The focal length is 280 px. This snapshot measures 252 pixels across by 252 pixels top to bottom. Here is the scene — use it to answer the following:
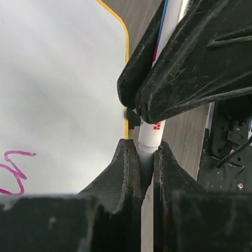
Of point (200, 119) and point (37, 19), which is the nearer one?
point (37, 19)

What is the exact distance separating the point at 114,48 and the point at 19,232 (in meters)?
0.37

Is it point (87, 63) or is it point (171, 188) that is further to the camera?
point (87, 63)

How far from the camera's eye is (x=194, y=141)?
1.417 ft

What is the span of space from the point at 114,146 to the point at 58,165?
8.9cm

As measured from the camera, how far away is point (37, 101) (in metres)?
0.26

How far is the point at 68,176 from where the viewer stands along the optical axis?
0.28 m

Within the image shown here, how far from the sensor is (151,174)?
0.12 metres

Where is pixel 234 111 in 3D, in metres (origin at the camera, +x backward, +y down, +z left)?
(-0.442, -0.024, -0.175)

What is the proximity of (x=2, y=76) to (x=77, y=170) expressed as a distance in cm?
11.1

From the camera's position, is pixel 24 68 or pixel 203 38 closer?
pixel 203 38

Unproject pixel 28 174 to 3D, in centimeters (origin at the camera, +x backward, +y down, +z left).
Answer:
(-24.1, 4.0, 7.9)

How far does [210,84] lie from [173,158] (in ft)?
0.11

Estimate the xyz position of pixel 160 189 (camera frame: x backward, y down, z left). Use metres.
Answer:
(-0.084, 0.018, -0.010)

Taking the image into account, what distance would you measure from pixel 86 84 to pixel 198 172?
0.22m

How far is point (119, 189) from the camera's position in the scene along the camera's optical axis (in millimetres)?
84

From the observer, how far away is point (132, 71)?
0.11 meters

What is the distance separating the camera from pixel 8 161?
22.8 centimetres

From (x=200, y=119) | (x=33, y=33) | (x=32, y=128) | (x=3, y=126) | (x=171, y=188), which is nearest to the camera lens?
(x=171, y=188)

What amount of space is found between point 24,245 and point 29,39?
26.4 centimetres

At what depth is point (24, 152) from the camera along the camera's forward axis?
24.1cm

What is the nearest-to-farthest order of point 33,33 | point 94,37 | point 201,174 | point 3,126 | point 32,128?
point 3,126
point 32,128
point 33,33
point 94,37
point 201,174

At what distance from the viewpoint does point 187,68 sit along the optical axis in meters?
0.10
